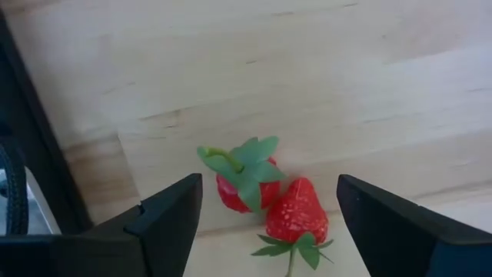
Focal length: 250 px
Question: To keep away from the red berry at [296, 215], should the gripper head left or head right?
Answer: Left.

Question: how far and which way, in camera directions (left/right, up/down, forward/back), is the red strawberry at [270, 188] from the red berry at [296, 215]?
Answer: Left by 0.5 inches / up by 0.5 inches / back by 0.0 inches.

